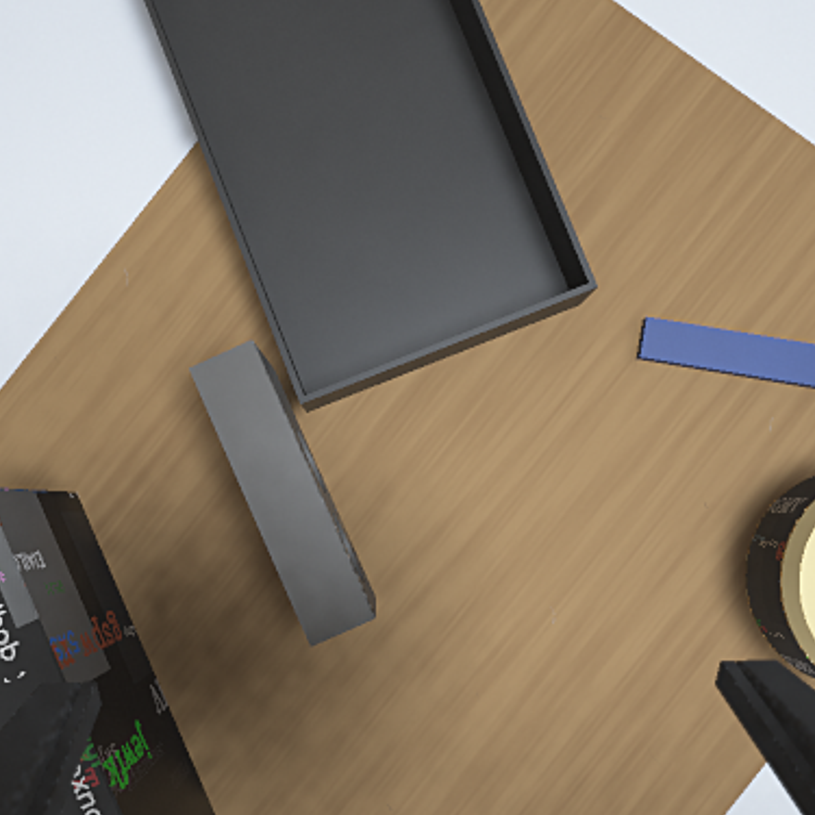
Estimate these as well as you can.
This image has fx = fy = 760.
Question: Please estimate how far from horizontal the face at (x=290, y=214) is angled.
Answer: approximately 0°

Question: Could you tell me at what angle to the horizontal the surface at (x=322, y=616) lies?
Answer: approximately 0°

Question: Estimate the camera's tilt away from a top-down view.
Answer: approximately 8°

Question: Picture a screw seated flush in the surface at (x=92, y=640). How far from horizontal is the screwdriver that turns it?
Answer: approximately 0°

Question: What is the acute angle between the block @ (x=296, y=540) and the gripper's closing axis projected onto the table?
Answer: approximately 68°

